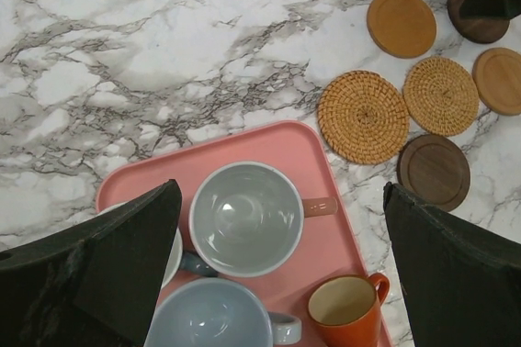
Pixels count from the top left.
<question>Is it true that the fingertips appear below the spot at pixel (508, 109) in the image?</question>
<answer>Yes.</answer>
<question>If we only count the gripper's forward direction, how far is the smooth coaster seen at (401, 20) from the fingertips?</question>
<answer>31.7 centimetres.</answer>
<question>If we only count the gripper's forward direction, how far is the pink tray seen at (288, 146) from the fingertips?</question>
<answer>16.1 centimetres.</answer>
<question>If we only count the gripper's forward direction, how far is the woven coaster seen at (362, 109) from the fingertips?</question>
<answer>20.7 centimetres.</answer>
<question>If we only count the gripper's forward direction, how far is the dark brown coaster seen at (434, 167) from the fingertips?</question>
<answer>15.9 centimetres.</answer>
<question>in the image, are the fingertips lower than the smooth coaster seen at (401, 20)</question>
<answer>Yes.</answer>
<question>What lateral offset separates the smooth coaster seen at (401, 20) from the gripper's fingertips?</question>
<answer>Right by 13.4 centimetres.</answer>
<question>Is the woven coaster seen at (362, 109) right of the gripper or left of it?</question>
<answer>Right.</answer>
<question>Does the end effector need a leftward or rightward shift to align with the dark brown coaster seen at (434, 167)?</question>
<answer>Right.</answer>
